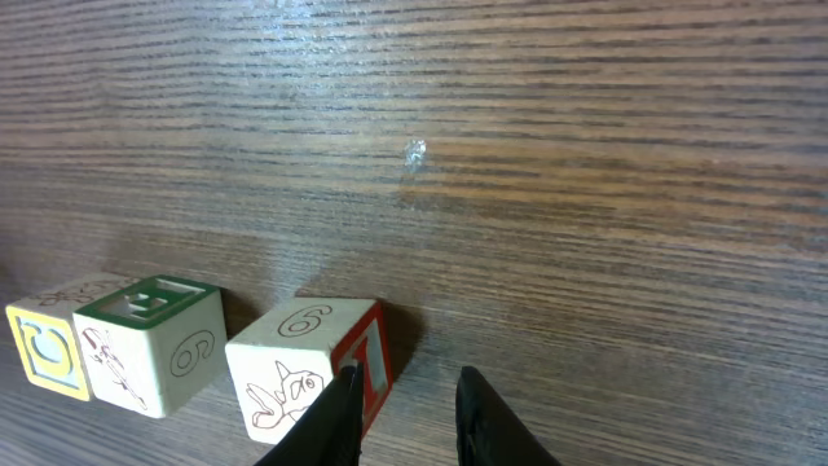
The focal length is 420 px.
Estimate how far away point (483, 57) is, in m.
0.09
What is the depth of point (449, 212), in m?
0.10
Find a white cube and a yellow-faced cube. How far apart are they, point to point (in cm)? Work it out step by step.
White cube: pixel (320, 334), depth ≈ 10.2 cm
Yellow-faced cube: pixel (39, 315), depth ≈ 12.7 cm
Offset across the image ≈ 9.1 cm
Depth offset = 12.7 - 10.2 = 2.5 cm
Straight-line distance = √(offset across the image² + depth offset²) = √(9.1² + 2.5²) = 9.4 cm
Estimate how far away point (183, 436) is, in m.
0.17
